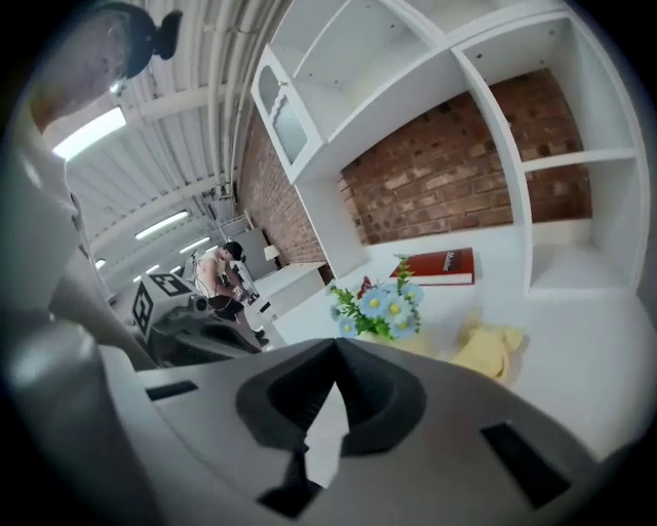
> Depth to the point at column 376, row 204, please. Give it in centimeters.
~76.2 centimeters
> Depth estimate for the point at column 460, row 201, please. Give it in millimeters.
~463 millimeters
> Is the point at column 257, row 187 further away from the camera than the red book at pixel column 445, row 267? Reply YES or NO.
YES
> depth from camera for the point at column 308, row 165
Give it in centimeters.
~54.0 centimeters
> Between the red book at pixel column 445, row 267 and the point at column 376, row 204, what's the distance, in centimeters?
~49.3 centimeters
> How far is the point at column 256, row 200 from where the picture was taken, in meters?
~2.206 meters
